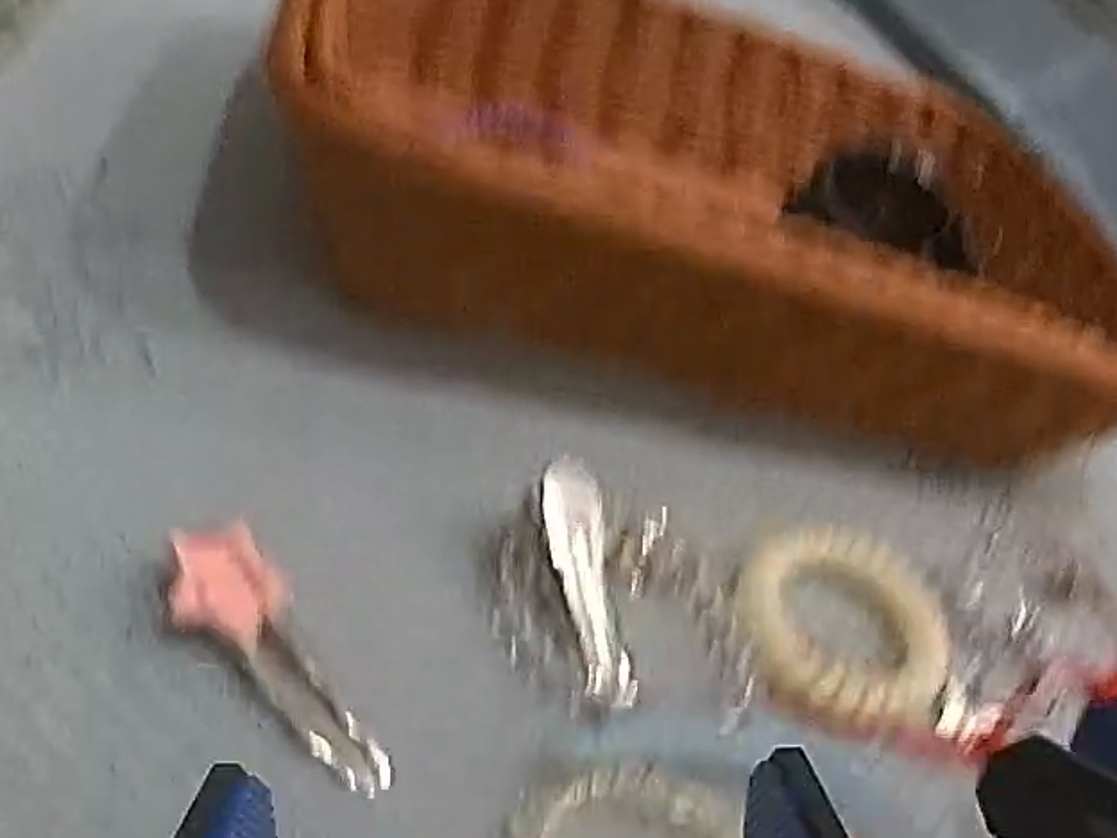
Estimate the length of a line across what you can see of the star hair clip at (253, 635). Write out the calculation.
True size ~ 5.8 cm
Endpoints: (178, 532), (372, 797)
Size in the image = sqrt((372 - 178)**2 + (797 - 532)**2) = 328 px
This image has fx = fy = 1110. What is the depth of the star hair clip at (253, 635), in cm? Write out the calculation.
Depth = focal length * true size / size in the image = 1110 * 5.8 / 328 = 19.6 cm
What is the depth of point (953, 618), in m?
0.267
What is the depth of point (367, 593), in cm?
21.5
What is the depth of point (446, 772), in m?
0.191
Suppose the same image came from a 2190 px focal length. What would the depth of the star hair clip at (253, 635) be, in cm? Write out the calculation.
Depth = focal length * true size / size in the image = 2190 * 5.8 / 328 = 38.7 cm
